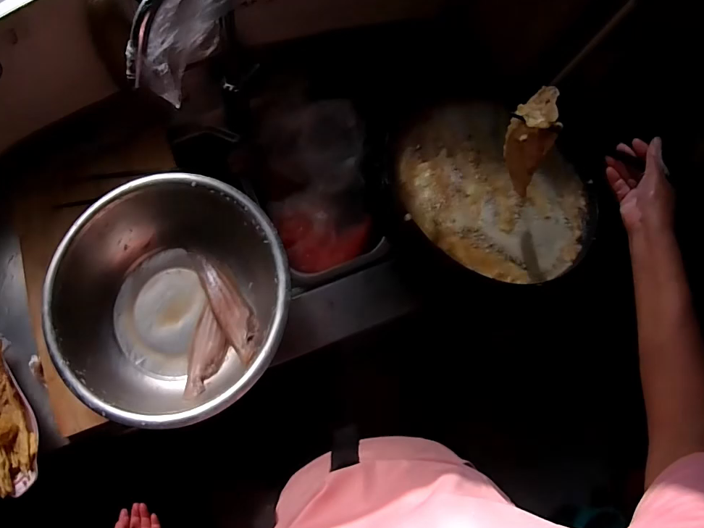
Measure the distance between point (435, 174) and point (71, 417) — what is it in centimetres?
70.0

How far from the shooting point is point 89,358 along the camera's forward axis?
0.550 metres

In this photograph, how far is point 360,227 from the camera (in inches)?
32.13

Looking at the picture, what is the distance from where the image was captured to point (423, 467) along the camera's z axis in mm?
389

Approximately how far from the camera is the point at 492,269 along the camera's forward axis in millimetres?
656

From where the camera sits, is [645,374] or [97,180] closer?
[645,374]

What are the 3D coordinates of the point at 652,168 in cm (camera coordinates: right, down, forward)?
(34.5, -12.1, 42.0)

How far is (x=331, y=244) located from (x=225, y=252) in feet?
0.703

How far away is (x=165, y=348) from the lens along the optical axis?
0.627 m

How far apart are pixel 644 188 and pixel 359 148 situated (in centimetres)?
49.3

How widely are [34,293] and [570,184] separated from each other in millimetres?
969

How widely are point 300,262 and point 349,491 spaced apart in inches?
19.32

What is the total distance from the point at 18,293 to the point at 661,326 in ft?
3.059

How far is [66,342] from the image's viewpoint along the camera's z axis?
0.534m

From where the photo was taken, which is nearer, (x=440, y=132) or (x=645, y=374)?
(x=645, y=374)

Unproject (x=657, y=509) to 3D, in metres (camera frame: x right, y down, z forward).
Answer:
(0.223, 0.163, 0.225)

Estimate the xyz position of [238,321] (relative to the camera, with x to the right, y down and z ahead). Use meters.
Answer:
(-0.165, 0.083, 0.632)

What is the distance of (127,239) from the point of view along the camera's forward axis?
646mm

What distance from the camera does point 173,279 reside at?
66.7 cm

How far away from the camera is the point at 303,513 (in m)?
0.357
